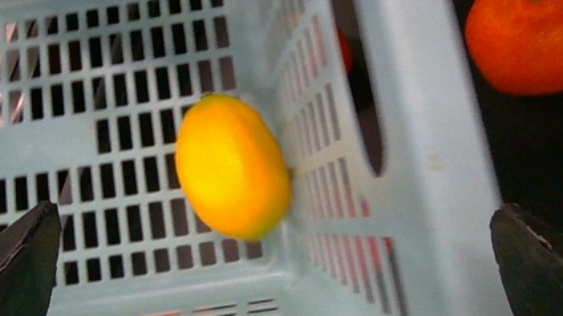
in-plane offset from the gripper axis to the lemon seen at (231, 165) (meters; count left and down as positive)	0.007, 0.100
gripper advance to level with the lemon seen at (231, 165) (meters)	0.153
